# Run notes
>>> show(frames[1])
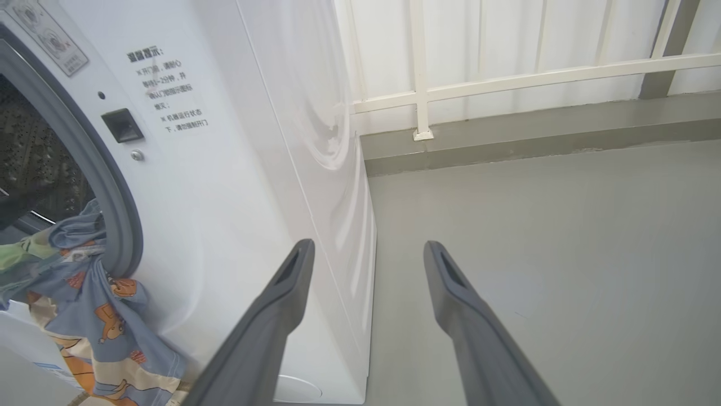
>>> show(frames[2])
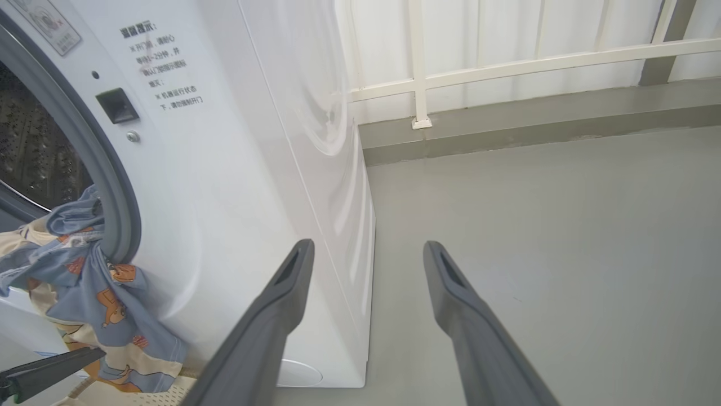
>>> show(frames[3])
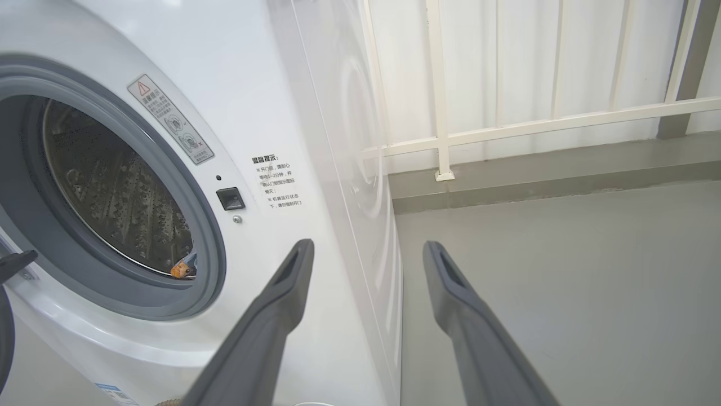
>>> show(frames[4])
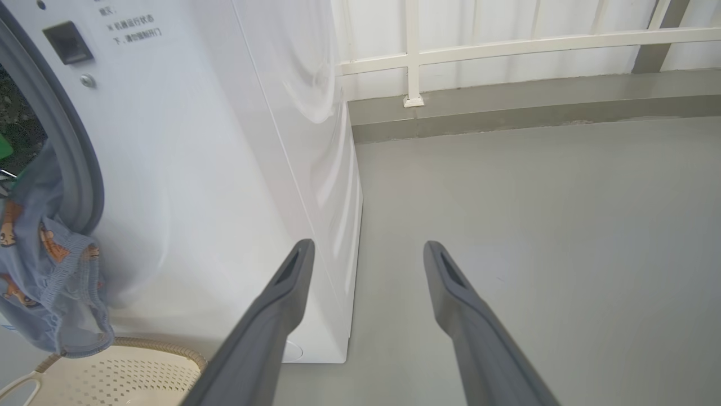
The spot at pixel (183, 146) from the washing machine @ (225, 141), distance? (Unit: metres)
0.03
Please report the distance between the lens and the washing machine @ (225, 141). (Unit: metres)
0.17
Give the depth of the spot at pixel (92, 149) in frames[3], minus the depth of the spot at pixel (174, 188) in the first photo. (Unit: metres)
0.28
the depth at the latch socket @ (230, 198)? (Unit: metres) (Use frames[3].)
0.25
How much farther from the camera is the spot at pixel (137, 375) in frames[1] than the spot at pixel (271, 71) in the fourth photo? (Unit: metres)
0.10
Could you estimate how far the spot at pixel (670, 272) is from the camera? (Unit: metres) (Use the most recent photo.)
0.43
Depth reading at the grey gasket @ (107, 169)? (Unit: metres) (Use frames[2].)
0.21
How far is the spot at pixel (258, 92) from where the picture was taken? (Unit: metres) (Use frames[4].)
0.18
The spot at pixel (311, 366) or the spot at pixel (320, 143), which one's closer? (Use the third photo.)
spot at pixel (320, 143)
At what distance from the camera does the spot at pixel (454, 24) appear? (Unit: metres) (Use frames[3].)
0.79
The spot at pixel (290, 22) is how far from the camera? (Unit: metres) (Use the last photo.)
0.25
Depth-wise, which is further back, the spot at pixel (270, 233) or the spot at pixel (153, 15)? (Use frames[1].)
spot at pixel (270, 233)
